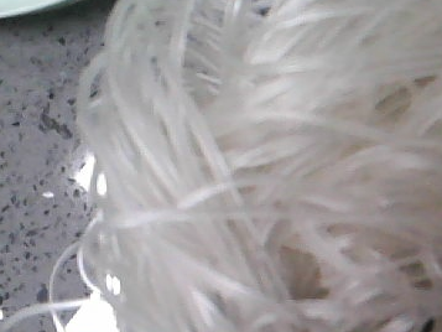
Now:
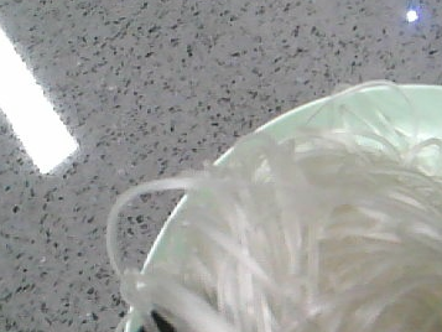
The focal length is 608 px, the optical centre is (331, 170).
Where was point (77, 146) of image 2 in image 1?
out of view
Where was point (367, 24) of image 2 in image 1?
out of view
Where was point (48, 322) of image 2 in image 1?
out of view
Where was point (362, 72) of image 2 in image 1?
out of view
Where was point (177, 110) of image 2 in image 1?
out of view
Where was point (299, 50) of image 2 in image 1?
out of view
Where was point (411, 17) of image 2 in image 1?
out of view
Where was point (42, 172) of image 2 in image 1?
out of view
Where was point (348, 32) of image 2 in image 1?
out of view
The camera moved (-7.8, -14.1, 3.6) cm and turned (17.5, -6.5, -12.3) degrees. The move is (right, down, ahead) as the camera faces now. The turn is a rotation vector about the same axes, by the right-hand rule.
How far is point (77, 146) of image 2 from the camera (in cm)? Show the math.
Match in image 1: out of view, so can't triangulate
Depth by eye ~ 26.7 cm
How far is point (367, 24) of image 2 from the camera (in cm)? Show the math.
Match in image 1: out of view, so can't triangulate
Depth by eye ~ 27.0 cm
